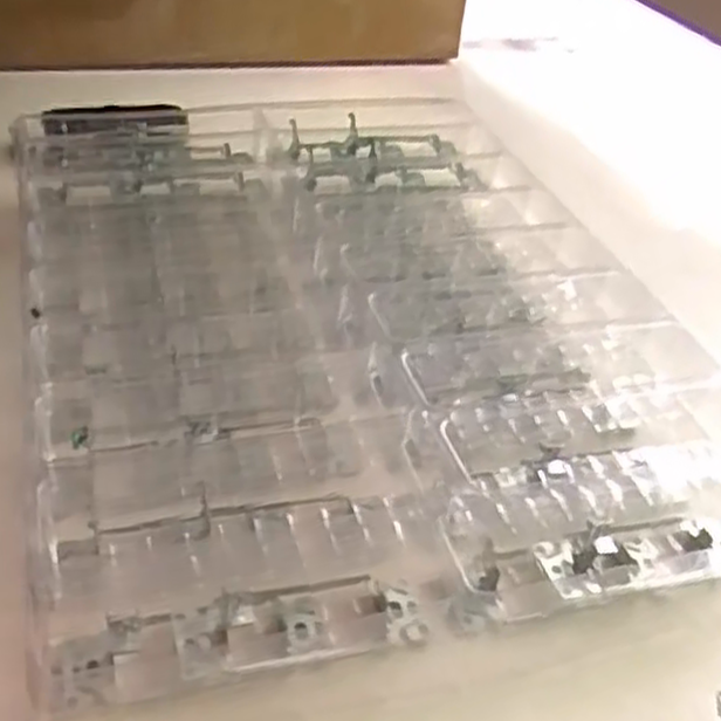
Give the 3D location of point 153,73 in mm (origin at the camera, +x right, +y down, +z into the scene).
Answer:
(-198, -276, 842)

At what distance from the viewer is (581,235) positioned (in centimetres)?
53.7

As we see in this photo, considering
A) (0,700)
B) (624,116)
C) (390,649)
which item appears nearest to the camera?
(0,700)

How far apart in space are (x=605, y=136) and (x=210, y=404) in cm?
76.6

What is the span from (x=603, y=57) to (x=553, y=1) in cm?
33.9

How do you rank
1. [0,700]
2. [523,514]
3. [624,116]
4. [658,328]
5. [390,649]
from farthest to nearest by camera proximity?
[624,116] > [658,328] > [523,514] > [390,649] > [0,700]

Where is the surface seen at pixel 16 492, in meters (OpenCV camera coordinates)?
(-0.157, 0.060, 0.409)

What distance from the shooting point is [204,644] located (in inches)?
14.27

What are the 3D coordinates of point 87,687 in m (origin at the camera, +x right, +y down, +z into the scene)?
(-0.104, 0.125, 0.344)

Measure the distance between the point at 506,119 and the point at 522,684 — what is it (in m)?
0.767

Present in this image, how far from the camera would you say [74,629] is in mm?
369

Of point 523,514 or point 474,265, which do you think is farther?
point 474,265

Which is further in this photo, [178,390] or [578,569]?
[178,390]

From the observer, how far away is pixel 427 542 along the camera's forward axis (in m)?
0.406

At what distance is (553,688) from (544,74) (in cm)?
77.9

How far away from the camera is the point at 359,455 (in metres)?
0.434

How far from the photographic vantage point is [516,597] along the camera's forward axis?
40.7 centimetres

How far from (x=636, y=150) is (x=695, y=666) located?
0.826m

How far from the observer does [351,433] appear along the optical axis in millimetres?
414

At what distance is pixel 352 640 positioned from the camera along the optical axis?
370mm

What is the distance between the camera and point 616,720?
0.358m

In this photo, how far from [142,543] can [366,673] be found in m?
0.109

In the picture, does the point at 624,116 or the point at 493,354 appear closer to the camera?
the point at 493,354
